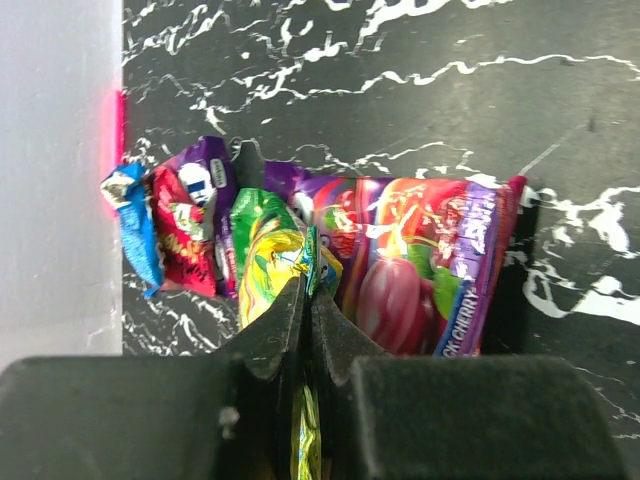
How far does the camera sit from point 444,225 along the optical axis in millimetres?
166

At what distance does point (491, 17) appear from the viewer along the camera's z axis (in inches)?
6.97

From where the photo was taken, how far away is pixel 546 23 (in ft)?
0.531

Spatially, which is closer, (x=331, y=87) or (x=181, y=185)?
(x=331, y=87)

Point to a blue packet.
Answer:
(135,225)

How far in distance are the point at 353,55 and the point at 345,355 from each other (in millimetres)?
205

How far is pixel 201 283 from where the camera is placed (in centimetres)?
31.1

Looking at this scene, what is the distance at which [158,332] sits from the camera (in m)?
0.459

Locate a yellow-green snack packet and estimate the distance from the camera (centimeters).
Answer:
[265,255], 16.3 centimeters

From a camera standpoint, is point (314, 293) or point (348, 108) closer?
point (314, 293)

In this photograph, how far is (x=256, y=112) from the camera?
0.300 metres

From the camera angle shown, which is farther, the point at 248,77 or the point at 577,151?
the point at 248,77

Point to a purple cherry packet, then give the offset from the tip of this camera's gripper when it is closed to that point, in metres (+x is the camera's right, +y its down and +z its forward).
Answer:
[420, 264], offset (0.049, -0.009, 0.024)

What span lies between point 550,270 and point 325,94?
16.5 cm

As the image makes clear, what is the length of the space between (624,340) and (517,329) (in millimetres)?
39

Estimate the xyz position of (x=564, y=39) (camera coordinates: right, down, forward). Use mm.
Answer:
(103, -83, 158)

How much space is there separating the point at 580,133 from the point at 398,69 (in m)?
0.097

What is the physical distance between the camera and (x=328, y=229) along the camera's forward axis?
209 mm

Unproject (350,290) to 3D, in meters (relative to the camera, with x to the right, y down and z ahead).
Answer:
(0.019, 0.024, 0.195)

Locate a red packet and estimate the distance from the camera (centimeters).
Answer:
[185, 235], 30.9 centimeters

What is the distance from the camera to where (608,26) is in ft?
0.486
